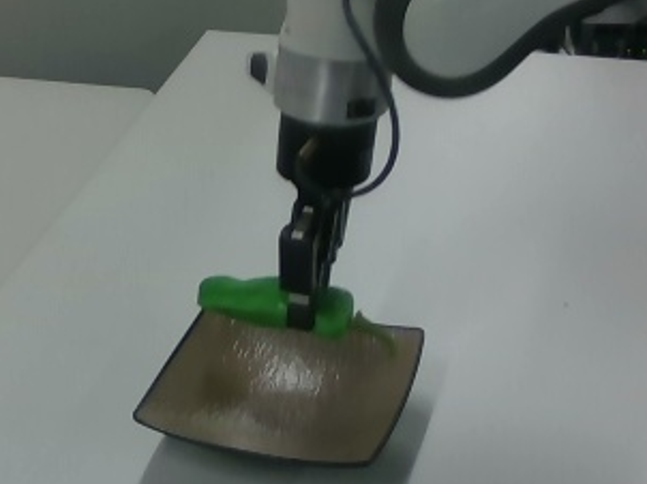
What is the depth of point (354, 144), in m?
0.988
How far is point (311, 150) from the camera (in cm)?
99.1
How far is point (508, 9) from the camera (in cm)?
81.7
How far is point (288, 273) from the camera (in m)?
1.028
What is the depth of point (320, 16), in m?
0.935
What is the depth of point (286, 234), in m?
1.001
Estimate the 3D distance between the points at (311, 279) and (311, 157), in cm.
9.5
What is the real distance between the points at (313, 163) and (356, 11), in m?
0.119
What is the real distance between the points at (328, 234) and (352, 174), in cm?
5.5
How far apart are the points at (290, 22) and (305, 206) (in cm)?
14.0
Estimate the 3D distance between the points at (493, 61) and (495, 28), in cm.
2.2
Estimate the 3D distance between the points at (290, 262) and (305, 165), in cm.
7.5
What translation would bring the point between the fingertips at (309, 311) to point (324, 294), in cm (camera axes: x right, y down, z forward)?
1.4, -1.5, 1.1
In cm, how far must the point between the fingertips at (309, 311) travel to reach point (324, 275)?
3.4
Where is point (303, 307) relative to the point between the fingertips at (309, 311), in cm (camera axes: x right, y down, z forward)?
-1.1, -0.1, -3.9
